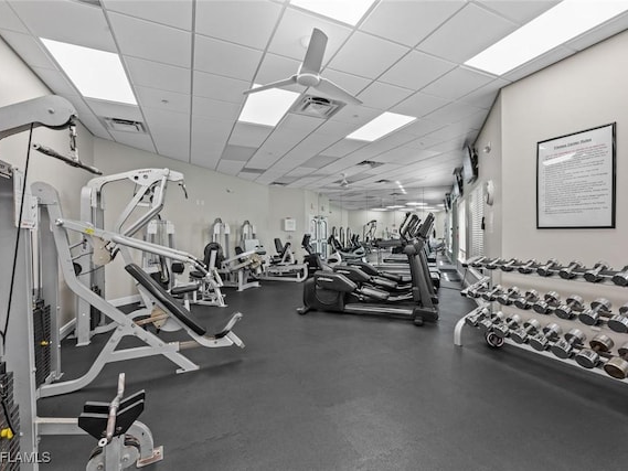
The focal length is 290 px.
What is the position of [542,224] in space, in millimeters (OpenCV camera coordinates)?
(2164, -107, 2626)

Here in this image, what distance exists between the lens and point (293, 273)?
8330 mm

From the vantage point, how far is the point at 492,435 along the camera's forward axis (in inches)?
63.9

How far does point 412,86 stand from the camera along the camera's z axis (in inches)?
119

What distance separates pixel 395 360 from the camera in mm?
2659

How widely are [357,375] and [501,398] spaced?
3.43 ft

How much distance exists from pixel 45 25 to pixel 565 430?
444cm

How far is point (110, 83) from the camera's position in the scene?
3.04 m

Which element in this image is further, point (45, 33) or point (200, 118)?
point (200, 118)

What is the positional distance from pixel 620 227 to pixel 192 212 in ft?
21.8

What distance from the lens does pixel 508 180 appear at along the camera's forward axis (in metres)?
2.99

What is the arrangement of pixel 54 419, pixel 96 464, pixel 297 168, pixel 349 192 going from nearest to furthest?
1. pixel 96 464
2. pixel 54 419
3. pixel 297 168
4. pixel 349 192

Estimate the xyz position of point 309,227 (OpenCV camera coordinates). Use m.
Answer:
(-0.12, -0.28, 10.30)

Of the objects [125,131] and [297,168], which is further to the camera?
[297,168]

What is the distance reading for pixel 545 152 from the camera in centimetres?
258

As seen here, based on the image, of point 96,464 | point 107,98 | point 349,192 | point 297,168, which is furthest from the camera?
point 349,192

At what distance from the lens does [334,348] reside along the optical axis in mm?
2993

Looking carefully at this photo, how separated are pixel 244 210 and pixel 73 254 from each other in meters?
4.69

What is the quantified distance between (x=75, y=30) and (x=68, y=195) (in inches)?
90.8

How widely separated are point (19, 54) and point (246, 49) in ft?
6.47

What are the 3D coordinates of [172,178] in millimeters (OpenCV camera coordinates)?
(-1310, -539, 2773)

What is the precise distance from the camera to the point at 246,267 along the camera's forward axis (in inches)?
256
